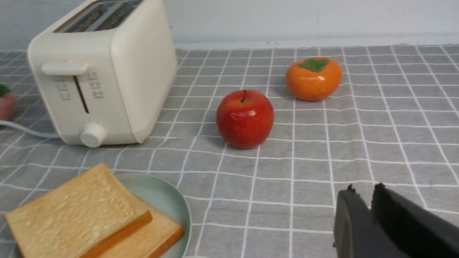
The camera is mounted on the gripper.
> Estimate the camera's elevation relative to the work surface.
Approx. 0.301m.
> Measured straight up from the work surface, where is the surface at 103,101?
Approx. 0.091m.
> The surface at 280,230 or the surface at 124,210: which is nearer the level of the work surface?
The surface at 280,230.
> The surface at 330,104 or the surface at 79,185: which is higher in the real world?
The surface at 79,185.
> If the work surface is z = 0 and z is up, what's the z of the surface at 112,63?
Approx. 0.139m.
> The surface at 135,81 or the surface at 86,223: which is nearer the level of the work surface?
The surface at 86,223.
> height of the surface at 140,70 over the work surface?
Approx. 0.109m.
